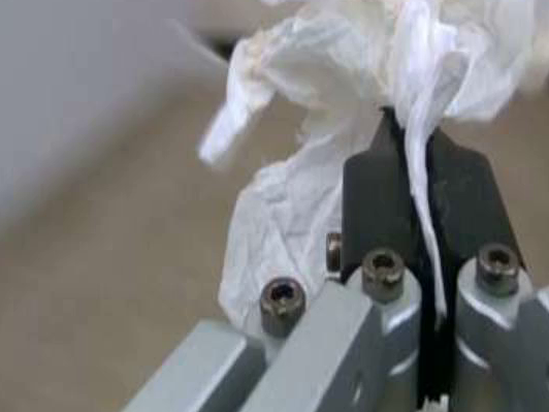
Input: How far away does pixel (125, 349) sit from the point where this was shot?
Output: 727 mm
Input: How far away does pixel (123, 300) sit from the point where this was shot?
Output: 799 mm
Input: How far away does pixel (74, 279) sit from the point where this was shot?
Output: 854 mm
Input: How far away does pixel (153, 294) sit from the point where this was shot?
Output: 795 mm
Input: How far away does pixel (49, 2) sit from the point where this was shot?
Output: 1004 mm
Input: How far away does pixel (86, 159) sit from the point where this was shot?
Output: 1127 mm
